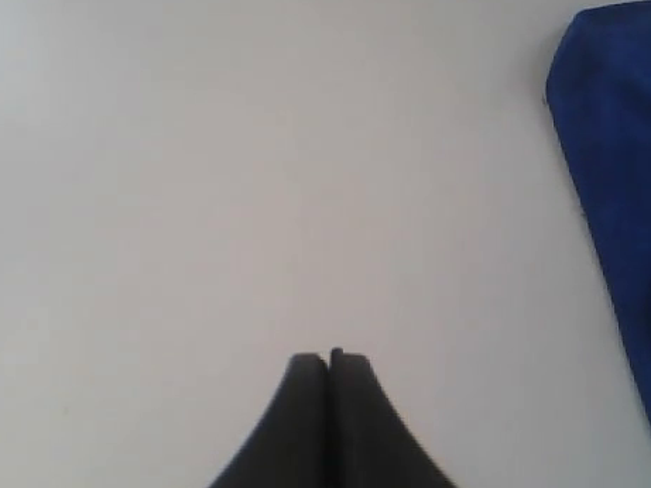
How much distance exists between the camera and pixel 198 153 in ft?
1.169

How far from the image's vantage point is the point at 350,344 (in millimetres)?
335

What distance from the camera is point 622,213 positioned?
351 mm

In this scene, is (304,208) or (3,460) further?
(304,208)

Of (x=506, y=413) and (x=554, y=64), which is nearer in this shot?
(x=506, y=413)

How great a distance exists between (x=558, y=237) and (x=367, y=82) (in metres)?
0.131

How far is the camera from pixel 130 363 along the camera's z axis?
0.322m

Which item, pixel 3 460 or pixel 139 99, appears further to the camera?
pixel 139 99

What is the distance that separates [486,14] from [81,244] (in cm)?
25.9

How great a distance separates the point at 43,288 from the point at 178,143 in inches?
3.82

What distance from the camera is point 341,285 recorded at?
0.343 metres

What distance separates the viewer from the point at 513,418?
1.094 ft

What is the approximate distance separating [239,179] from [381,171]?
0.075m

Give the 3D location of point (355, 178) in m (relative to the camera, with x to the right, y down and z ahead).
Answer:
(0.016, -0.034, 0.362)

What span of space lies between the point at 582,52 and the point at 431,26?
8.4cm

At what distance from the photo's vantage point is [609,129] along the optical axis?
37.0 cm

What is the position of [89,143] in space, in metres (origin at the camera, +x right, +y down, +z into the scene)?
(-0.120, -0.051, 0.352)

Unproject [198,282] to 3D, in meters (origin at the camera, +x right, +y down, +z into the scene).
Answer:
(-0.061, 0.019, 0.336)

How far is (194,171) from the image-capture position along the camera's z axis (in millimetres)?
353

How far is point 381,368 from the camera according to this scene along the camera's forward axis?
0.333 meters

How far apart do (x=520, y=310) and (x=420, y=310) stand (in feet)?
0.167
